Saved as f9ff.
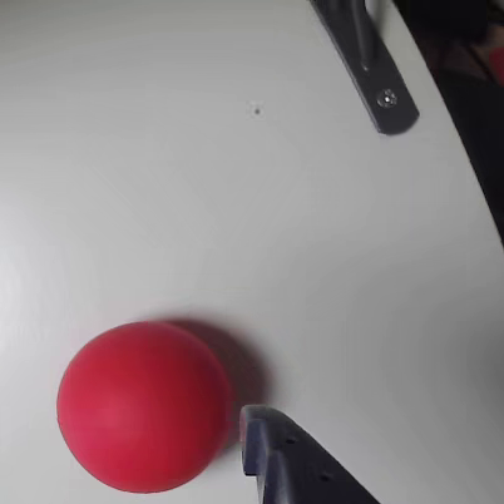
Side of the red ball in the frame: left.
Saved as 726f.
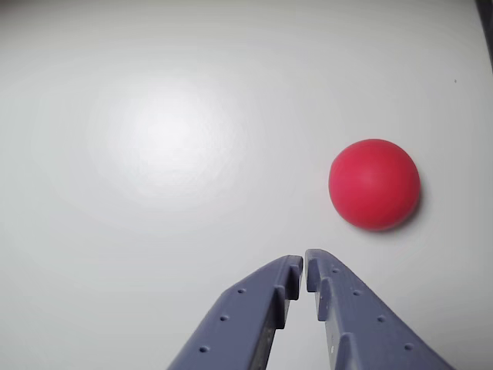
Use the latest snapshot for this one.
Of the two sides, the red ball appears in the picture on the right.
